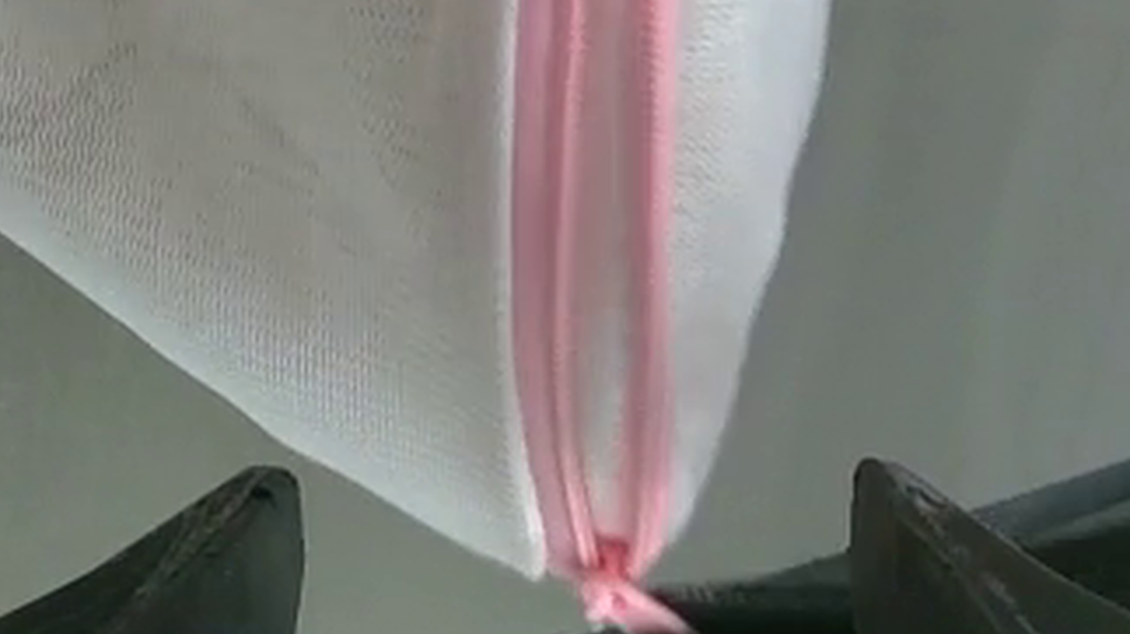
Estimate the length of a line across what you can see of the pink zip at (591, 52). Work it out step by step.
Actual span ≈ 1.6 cm
Opposite edges: (520, 52), (674, 54)
Apparent span = √((674 − 520)² + (54 − 52)²) = 154 px
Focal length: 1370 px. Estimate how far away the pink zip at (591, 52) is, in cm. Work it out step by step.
Distance = focal length × actual span ÷ apparent span = 1370 × 1.6 ÷ 154 = 14.2 cm
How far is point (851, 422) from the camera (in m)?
0.45
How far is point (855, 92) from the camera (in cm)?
39.8
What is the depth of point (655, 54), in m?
0.14
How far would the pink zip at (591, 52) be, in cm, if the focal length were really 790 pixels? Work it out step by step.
Distance = focal length × actual span ÷ apparent span = 790 × 1.6 ÷ 154 = 8.2 cm
